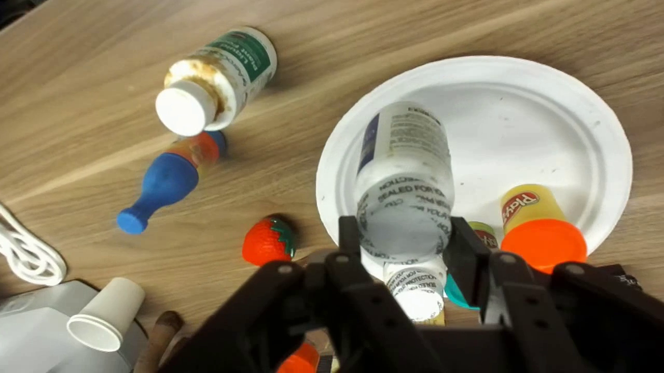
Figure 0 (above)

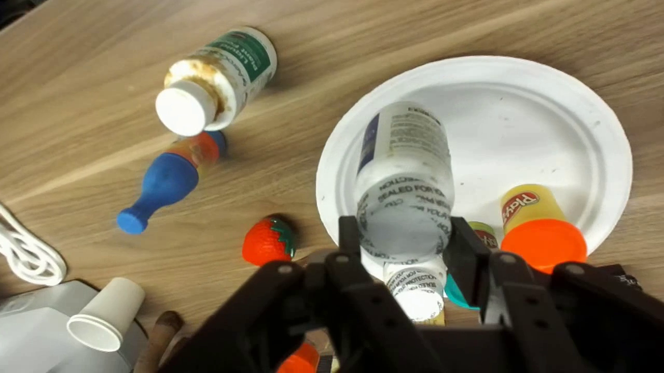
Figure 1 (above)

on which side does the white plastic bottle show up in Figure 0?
left
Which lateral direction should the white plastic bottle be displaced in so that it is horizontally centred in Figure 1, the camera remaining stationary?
right
